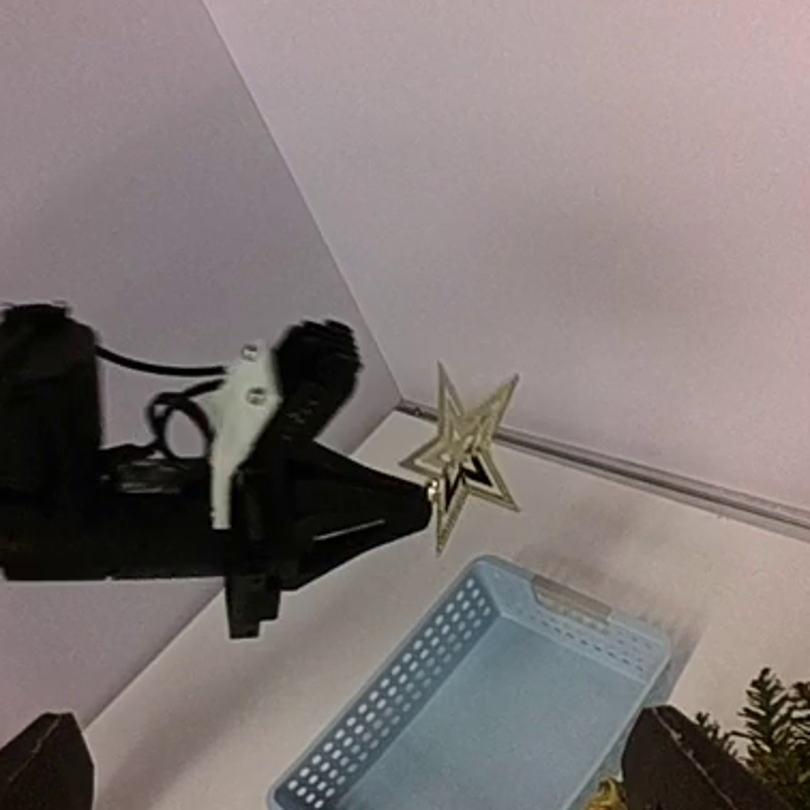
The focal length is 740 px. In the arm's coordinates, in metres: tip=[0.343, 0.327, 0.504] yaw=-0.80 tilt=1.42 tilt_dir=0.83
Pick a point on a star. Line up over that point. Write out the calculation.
Star: at (455, 461)
Spot straight below the gripper: below the picture
Gap right in the picture ~ -0.011 m
Gap up in the picture ~ 0.237 m
Picture right, in the arm's axes = (cos(yaw), sin(yaw)) = (cos(-0.80), sin(-0.80)) = (0.697, -0.717)
Picture up, in the arm's axes = (-sin(yaw), cos(yaw)) = (0.717, 0.697)
Move = gap right * picture right + gap up * picture up = -0.011 * (0.697, -0.717) + 0.237 * (0.717, 0.697) = (0.162, 0.173) m
Goal = tip + move = (0.343, 0.327) + (0.162, 0.173) = (0.505, 0.500) m
Distance to move = sqrt(0.162**2 + 0.173**2) = 0.237 m
Lined up before the move (within 0.02 m)? 0.237 >= 0.02, so no
